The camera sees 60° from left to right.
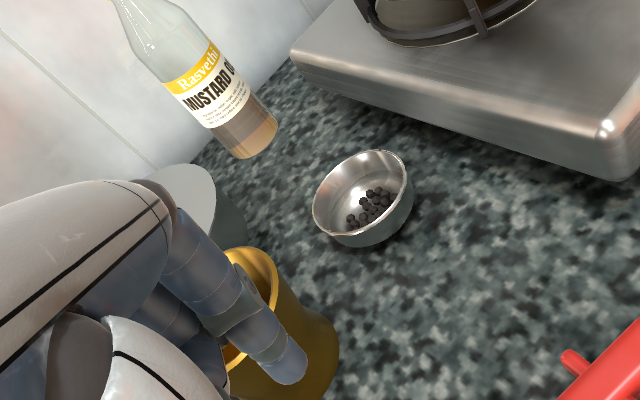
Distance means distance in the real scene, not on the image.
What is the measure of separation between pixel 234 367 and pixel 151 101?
1.381 feet

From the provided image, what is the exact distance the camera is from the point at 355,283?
1.483 ft

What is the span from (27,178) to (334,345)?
414mm

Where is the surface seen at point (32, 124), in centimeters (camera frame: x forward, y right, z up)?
(60.6, -31.1, 8.2)

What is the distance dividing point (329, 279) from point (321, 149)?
0.550 feet

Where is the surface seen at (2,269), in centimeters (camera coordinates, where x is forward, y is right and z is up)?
(7.4, -4.2, -0.9)

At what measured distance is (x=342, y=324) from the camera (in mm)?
434

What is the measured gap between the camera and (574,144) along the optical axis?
1.101ft

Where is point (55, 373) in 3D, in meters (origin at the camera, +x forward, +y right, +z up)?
(0.072, -0.034, -0.022)

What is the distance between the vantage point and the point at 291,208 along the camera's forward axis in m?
0.56

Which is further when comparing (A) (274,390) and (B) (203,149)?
(B) (203,149)

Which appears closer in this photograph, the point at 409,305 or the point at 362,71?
the point at 409,305

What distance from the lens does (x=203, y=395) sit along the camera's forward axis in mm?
85

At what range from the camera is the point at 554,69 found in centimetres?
35.6

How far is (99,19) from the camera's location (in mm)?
608

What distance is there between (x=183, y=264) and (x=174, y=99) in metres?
0.58

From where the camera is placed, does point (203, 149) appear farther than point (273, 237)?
Yes

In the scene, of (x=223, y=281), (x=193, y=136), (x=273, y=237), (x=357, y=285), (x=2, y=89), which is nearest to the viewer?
(x=223, y=281)

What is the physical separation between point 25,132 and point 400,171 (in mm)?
411

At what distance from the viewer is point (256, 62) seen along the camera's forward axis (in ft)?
2.39

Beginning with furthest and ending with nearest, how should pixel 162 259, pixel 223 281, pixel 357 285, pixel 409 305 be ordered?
1. pixel 357 285
2. pixel 409 305
3. pixel 223 281
4. pixel 162 259

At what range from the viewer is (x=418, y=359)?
382mm

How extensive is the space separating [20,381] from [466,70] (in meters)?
0.38
